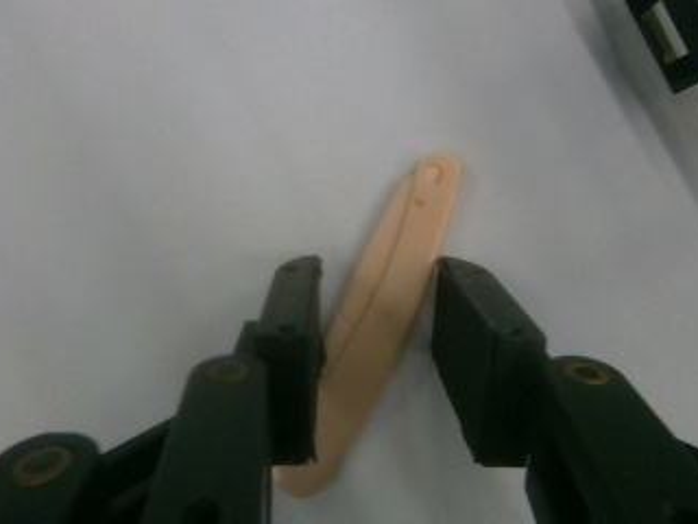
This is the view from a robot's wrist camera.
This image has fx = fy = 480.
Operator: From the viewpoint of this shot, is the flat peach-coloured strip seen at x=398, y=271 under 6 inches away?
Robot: yes
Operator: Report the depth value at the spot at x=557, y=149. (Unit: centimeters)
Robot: 11.4 centimeters
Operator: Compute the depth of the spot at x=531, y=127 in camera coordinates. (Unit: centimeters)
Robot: 11.4 centimeters
